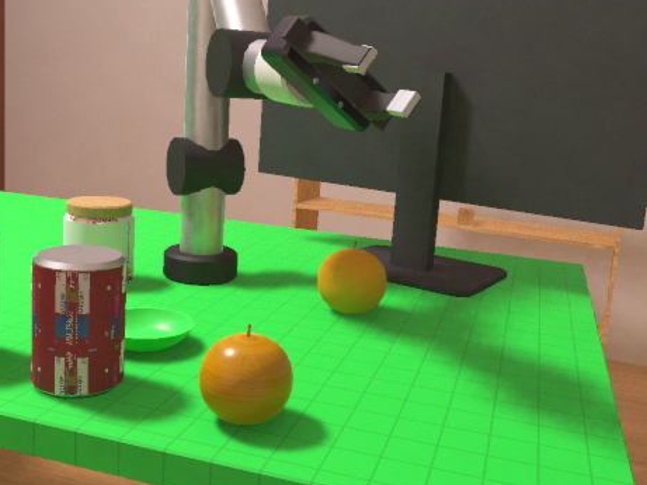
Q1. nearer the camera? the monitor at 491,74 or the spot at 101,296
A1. spot at 101,296

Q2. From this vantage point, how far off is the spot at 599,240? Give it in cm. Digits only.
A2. 201.0

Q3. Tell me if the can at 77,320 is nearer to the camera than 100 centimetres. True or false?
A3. True

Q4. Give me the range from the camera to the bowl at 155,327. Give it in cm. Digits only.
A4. 76.5

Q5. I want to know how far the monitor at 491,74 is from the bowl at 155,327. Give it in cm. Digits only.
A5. 54.4

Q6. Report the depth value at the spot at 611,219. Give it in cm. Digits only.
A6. 95.0

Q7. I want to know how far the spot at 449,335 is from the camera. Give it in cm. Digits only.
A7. 83.4

